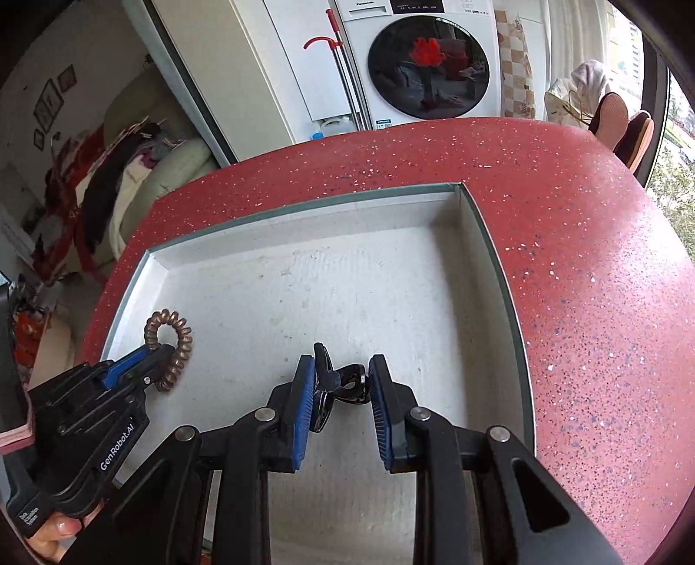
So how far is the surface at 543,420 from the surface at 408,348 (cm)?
8.8 cm
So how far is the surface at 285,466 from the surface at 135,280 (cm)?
24.7 cm
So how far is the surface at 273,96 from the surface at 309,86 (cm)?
33.5 cm
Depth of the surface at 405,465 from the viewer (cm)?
6.1 cm
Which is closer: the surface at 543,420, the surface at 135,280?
the surface at 543,420
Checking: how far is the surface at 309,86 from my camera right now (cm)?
89.6 cm
